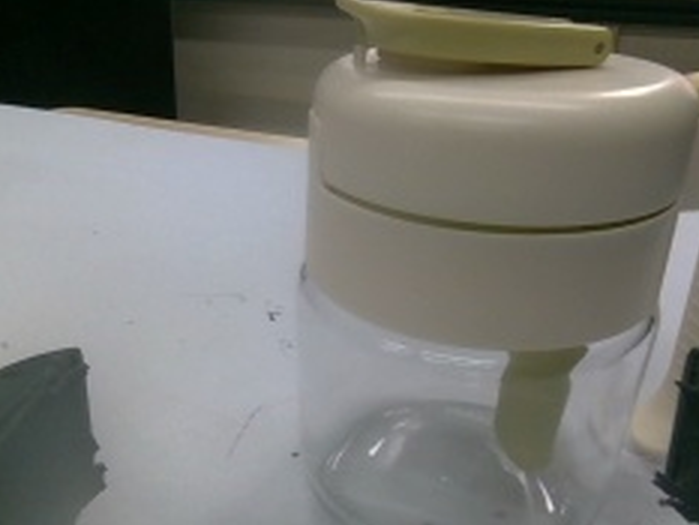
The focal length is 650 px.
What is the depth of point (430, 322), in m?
0.13
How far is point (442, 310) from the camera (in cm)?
12.5
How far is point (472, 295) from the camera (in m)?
0.12
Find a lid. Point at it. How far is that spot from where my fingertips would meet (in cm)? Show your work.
Where the fingertips would meet: at (371, 382), depth ~ 11.2 cm
Lid: at (490, 127), depth ~ 10.9 cm
Ahead = object depth - fingertip depth = 10.9 - 11.2 = -0.3 cm
Right of the fingertips ~ 2.0 cm
Down from the fingertips ~ -4.3 cm
Total distance = sqrt(ahead**2 + right**2 + down**2) = sqrt((-0.3)**2 + 2.0**2 + (-4.3)**2) = 4.8 cm
